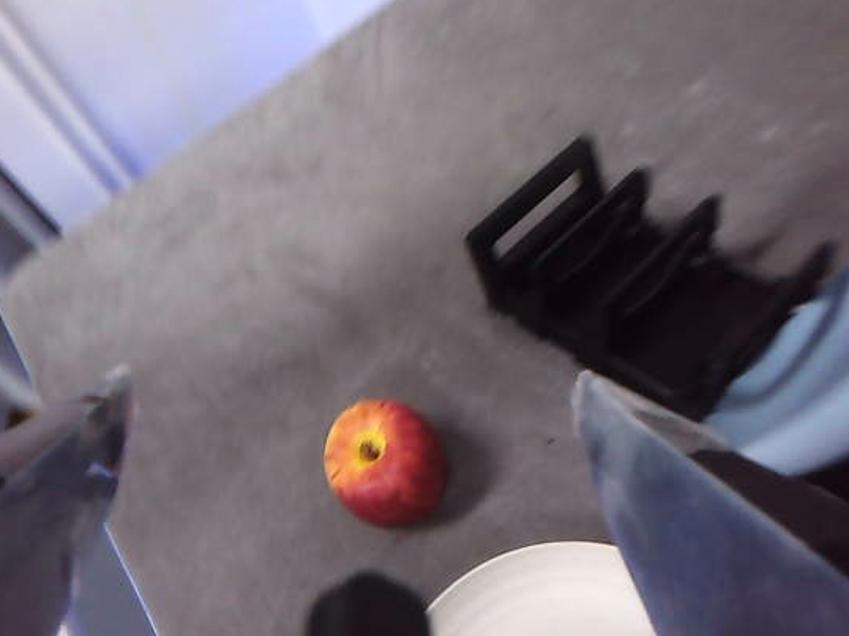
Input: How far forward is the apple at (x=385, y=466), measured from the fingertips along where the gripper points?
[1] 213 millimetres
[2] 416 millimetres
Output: [1] 213 millimetres
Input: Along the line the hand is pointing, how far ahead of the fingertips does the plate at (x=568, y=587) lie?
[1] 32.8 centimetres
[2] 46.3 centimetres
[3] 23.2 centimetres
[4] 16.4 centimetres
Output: [4] 16.4 centimetres
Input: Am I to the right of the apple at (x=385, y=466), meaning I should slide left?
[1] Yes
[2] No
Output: [2] No
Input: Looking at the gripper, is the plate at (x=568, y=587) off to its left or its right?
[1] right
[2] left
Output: [1] right
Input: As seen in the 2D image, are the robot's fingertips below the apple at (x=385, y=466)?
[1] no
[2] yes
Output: [1] no
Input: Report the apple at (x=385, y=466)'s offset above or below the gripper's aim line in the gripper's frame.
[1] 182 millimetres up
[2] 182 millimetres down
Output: [2] 182 millimetres down
